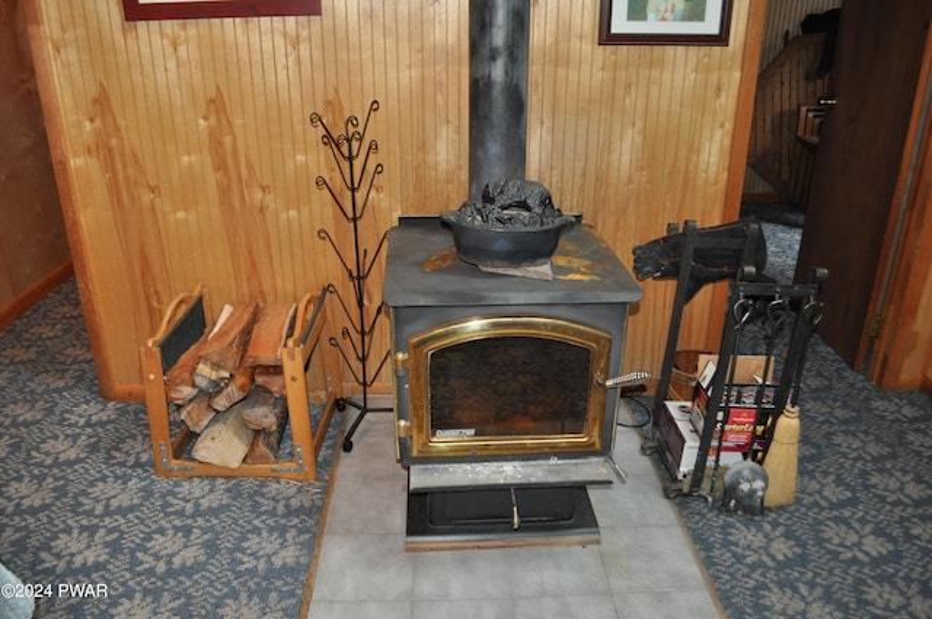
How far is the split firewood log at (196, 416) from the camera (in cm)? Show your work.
Edges: (180, 419), (209, 395)
Actual span ≈ 12.2 cm
Span in the image = sqrt((209 - 180)^2 + (419 - 395)^2) = 38 px
Focal length ≈ 760 px
Depth = focal length * actual span / span in the image = 760 * 12.2 / 38 = 244.0 cm
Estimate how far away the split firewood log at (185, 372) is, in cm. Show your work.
Edges: (205, 333), (171, 402)
Actual span ≈ 24.5 cm
Span in the image = sqrt((205 - 171)^2 + (402 - 333)^2) = 77 px
Depth = focal length * actual span / span in the image = 760 * 24.5 / 77 = 241.8 cm
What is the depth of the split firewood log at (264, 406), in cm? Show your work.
Edges: (264, 387), (264, 431)
Actual span ≈ 14.4 cm
Span in the image = 431 - 387 = 44 px
Depth = focal length * actual span / span in the image = 760 * 14.4 / 44 = 248.7 cm
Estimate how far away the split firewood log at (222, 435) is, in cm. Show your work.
Edges: (238, 403), (238, 467)
Actual span ≈ 20.7 cm
Span in the image = 467 - 403 = 64 px
Depth = focal length * actual span / span in the image = 760 * 20.7 / 64 = 245.8 cm
